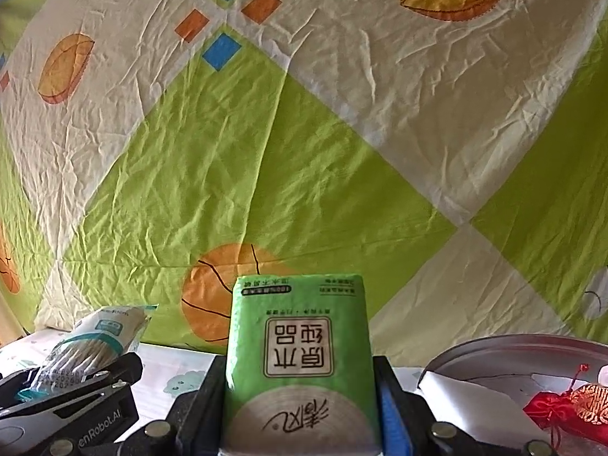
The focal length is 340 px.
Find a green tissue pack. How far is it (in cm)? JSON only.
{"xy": [301, 398], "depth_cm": 9.7}
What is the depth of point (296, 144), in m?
0.327
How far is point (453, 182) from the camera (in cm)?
30.9
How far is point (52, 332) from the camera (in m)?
0.508
